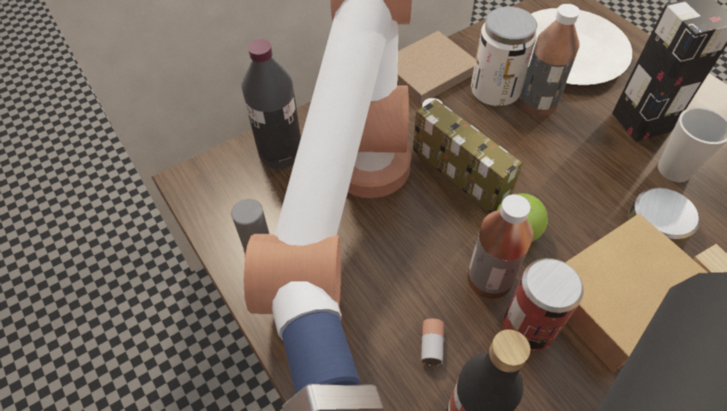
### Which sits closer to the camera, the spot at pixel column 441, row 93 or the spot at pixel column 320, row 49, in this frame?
The spot at pixel column 441, row 93

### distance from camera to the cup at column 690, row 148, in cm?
About 77.7 centimetres

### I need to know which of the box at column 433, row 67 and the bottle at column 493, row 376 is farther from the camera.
The box

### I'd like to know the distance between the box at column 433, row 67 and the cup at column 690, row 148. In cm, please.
About 41.2 centimetres

